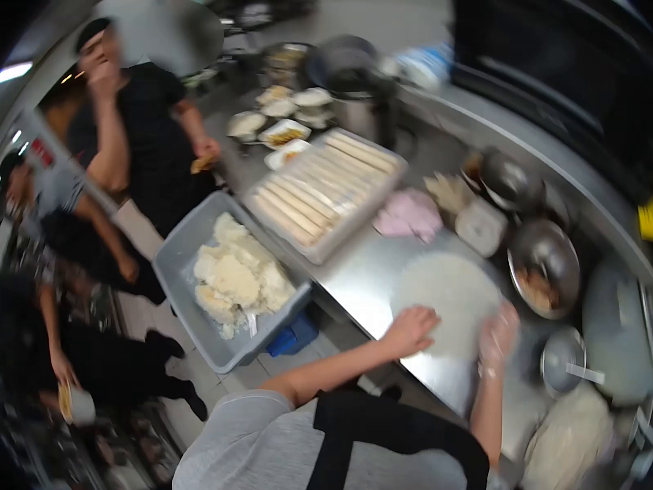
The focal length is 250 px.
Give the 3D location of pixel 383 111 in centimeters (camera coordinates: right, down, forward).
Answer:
(16.6, -40.3, 66.3)

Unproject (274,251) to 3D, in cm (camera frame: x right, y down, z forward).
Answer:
(-18.7, 2.2, 89.7)

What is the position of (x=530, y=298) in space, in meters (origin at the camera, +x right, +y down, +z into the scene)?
(0.435, 0.110, 0.395)

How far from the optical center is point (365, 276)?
565 mm

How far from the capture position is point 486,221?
47.0 cm

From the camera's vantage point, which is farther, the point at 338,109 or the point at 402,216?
the point at 338,109

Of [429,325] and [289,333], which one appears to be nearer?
[429,325]

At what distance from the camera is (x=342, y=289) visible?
1.863 feet

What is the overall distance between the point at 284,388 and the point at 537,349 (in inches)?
21.43

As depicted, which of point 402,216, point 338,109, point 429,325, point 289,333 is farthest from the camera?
point 289,333

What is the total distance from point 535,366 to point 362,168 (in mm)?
645

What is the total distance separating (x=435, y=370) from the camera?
43.8cm

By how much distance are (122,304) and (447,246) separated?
2.356 meters

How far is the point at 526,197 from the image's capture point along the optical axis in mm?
407

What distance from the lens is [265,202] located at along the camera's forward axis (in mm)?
585

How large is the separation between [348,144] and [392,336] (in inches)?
19.54

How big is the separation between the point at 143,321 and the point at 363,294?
187.4 cm

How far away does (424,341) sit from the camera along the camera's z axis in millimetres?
451

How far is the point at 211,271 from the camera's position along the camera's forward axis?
78.0 centimetres

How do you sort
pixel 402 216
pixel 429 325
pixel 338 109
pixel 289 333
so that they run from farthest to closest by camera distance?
1. pixel 289 333
2. pixel 338 109
3. pixel 402 216
4. pixel 429 325

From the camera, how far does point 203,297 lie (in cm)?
80.9

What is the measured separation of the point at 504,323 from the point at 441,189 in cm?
39.3
